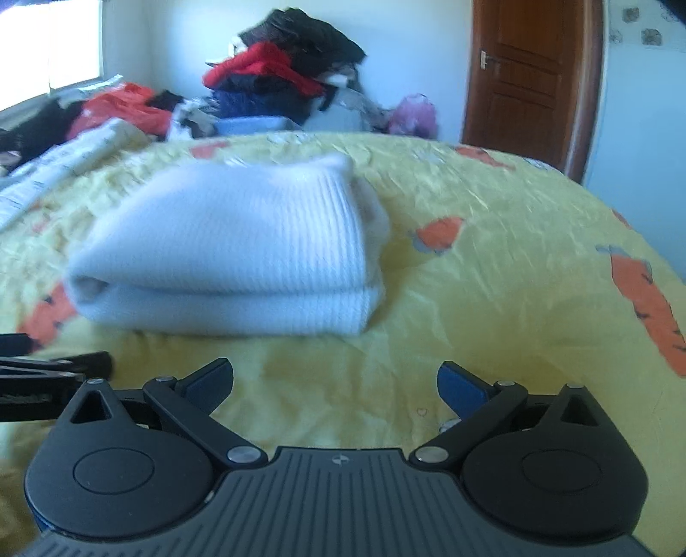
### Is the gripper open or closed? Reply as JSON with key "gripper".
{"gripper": "open"}

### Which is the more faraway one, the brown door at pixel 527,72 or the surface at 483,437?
the brown door at pixel 527,72

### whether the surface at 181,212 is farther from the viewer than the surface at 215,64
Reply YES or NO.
NO

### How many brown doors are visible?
There is one brown door visible.

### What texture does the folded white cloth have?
The folded white cloth has a ribbed knit texture.

